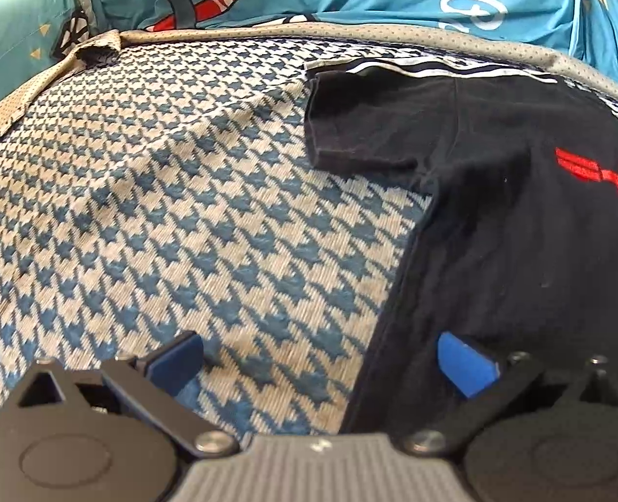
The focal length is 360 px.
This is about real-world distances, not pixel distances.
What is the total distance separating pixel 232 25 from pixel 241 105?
22.0 centimetres

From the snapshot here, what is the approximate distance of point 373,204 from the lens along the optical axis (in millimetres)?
203

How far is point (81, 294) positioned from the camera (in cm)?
16.9

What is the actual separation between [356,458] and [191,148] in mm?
225

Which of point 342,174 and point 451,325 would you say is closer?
point 451,325

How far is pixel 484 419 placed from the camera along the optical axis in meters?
0.065

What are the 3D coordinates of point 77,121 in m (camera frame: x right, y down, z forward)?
(-0.221, -0.122, 0.279)

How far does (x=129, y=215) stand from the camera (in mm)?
206

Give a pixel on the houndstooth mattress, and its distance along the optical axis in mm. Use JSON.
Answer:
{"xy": [142, 205], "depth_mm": 211}

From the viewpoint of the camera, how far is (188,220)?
20.0 centimetres

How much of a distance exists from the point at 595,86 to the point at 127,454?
0.478 meters

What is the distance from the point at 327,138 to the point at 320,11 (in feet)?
0.817

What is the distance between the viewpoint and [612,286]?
0.148 meters

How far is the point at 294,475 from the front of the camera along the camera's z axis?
0.054 meters

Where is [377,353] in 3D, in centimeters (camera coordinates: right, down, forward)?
(2.8, 4.2, 14.5)

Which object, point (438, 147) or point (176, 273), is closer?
point (176, 273)

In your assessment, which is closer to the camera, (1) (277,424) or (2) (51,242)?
(1) (277,424)

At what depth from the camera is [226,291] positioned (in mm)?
170
